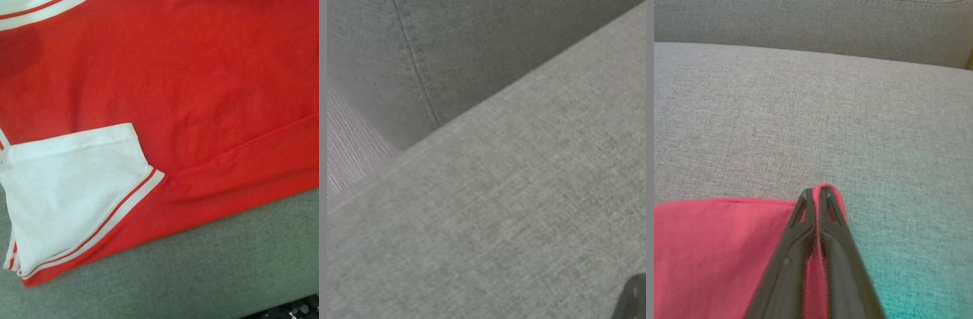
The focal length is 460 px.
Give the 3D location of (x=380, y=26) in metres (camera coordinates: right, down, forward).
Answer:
(-0.046, -0.060, 0.257)

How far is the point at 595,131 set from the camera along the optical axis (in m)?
0.126

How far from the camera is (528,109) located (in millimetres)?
139

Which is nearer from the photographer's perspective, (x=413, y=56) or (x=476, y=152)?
(x=476, y=152)

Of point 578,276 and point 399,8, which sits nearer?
point 578,276

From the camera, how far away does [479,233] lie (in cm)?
12.1

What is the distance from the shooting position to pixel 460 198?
0.425 ft

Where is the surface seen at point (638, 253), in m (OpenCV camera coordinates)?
(0.034, 0.021, 0.102)

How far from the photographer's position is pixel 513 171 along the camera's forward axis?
0.128 metres

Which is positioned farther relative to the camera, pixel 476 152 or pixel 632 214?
pixel 476 152

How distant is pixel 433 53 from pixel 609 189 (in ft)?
0.558

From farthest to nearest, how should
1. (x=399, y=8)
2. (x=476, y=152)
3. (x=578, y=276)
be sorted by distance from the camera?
(x=399, y=8)
(x=476, y=152)
(x=578, y=276)

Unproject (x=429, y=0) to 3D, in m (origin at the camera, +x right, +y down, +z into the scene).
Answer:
(-0.023, -0.071, 0.246)

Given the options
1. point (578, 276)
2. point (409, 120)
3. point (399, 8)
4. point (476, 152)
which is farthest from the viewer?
point (409, 120)

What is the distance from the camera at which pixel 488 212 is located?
4.86 inches

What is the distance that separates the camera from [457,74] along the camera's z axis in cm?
27.7

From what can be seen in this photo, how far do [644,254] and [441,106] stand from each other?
21.0cm

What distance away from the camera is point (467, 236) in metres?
0.121

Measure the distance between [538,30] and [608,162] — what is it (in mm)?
167

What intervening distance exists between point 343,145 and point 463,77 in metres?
0.343

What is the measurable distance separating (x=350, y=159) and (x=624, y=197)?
0.501 metres

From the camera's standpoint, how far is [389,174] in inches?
5.73

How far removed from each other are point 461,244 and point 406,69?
6.68 inches
